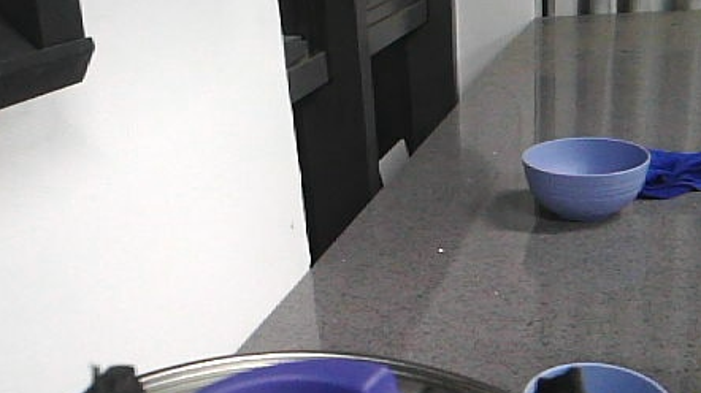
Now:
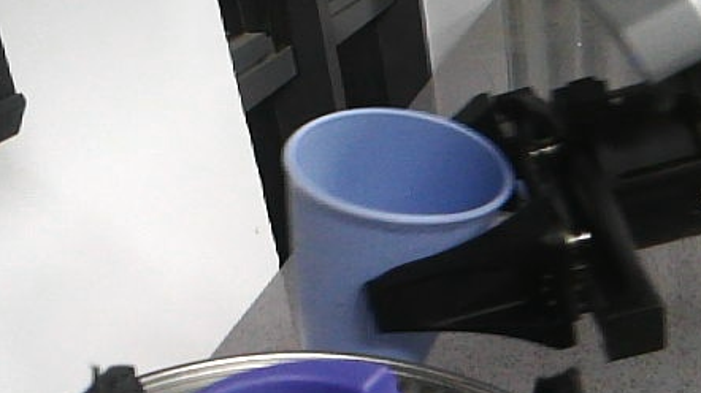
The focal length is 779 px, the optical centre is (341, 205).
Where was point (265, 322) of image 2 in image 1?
[295, 320]
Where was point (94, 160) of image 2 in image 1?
[145, 128]
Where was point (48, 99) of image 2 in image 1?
[106, 56]
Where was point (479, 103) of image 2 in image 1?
moved
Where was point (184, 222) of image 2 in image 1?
[225, 206]
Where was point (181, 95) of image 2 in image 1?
[233, 74]
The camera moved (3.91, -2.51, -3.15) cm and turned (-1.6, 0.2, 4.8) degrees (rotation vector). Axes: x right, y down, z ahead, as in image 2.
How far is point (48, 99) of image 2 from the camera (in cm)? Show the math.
Same point in image 1: (106, 56)
Lens distortion: small
With the camera's turn undone = (106, 56) rotated by (1.6, -0.2, -4.8) degrees = (89, 54)
Shift in y = 54 − 99 = -45 px
Pixels from centre = 54 − 205 = -151 px
Depth = (focal length × move down − pixels from centre × move ahead) ÷ shift = (779 × (-2.51) − (-151) × (-3.15)) ÷ (-45) = (-1955.29 − 475.65) ÷ (-45) = -2430.94 ÷ (-45) = 54.0 cm
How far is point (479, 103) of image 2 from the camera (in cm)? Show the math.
Same point in image 1: it moved, so can't triangulate
Depth ≈ 33.1 cm
